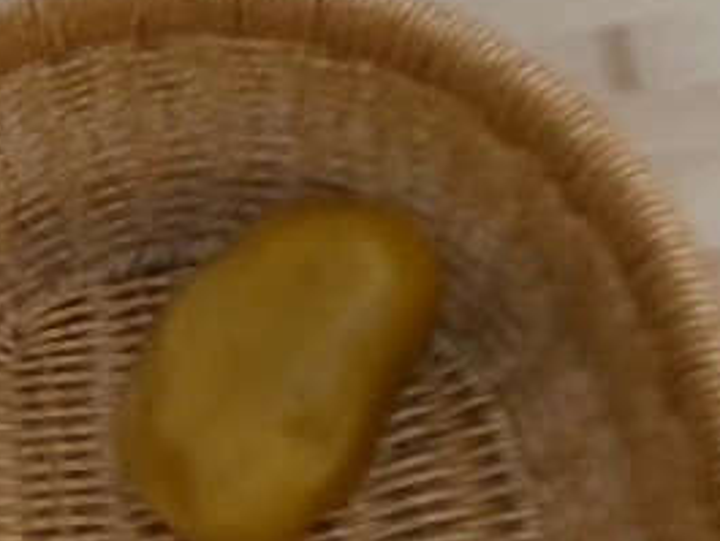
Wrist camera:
the potato at (278, 376) distance to camera (millimeters):
369
point (362, 411) or point (39, 267) farther away:
point (39, 267)
point (213, 55) distance from lens (millimeters):
417
